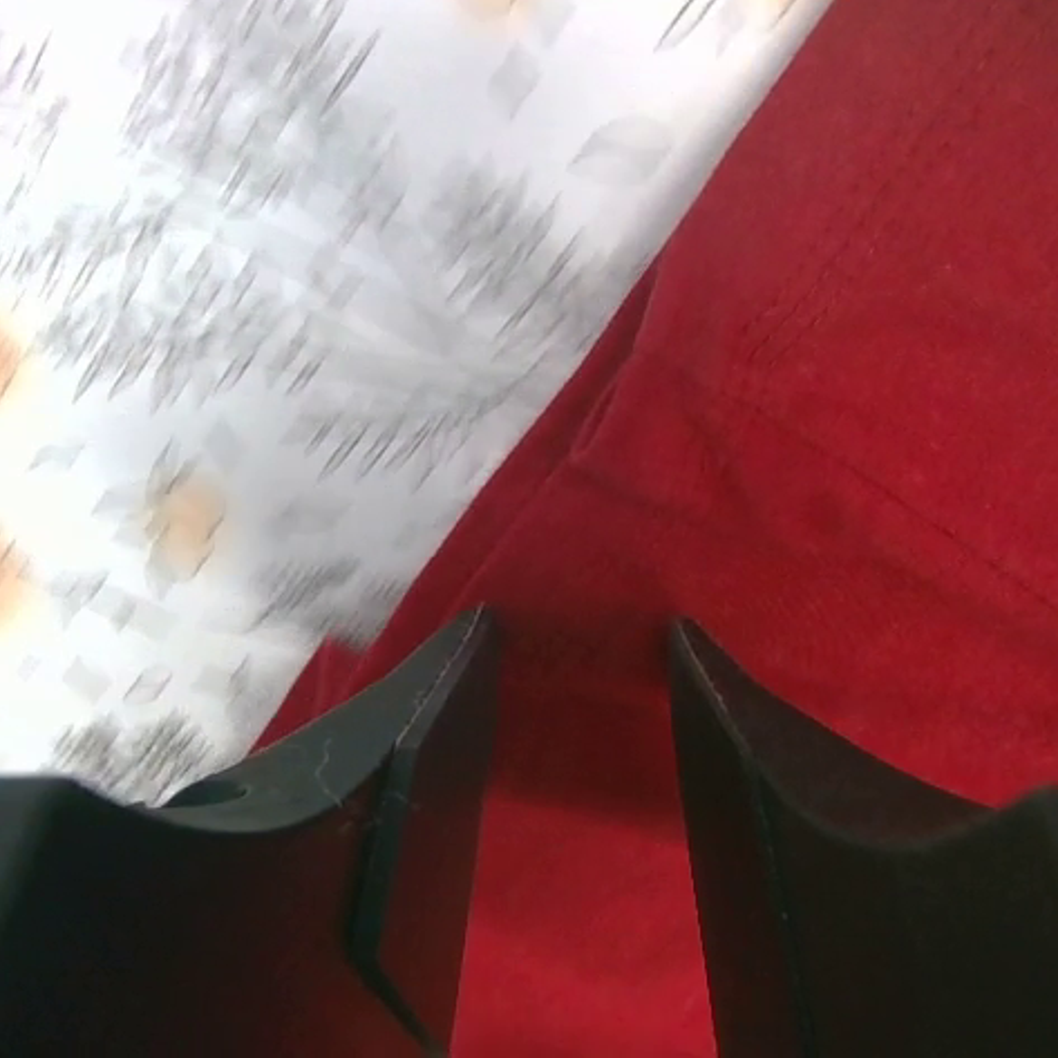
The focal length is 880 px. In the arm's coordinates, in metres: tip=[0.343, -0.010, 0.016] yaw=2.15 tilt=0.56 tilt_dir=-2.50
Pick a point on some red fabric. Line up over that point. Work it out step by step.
Red fabric: at (958, 320)
Going straight down, the gripper lands at: (573, 635)
Offset right in the picture ≈ 0.053 m
Offset up in the picture ≈ 0.054 m
Picture right, in the arm's axes = (cos(yaw), sin(yaw)) = (cos(2.15), sin(2.15)) = (-0.547, 0.837)
Picture up, in the arm's axes = (-sin(yaw), cos(yaw)) = (-0.837, -0.547)
Move = offset right * picture right + offset up * picture up = 0.053 * (-0.547, 0.837) + 0.054 * (-0.837, -0.547) = (-0.074, 0.015) m
Target = tip + move = (0.343, -0.010) + (-0.074, 0.015) = (0.269, 0.005) m
Length of the move = sqrt((-0.074)^2 + 0.015^2) = 0.076 m
Lined up already (within 0.02 m)? 0.076 >= 0.02, so no
